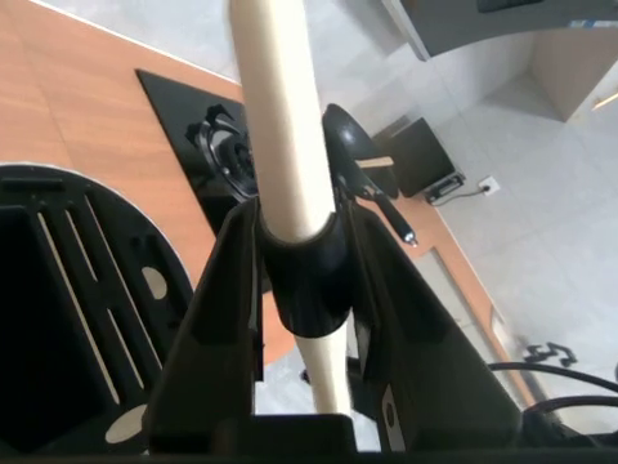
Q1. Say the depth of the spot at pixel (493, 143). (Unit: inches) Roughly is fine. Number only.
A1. 83

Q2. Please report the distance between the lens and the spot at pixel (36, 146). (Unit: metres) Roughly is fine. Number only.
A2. 0.45

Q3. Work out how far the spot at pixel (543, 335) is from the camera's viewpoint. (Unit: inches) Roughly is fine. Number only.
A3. 81

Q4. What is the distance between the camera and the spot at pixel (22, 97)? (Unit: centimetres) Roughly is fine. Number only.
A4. 46

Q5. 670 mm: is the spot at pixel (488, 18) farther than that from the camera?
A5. Yes.

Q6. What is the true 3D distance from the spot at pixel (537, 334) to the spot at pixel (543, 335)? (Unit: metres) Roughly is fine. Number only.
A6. 0.03

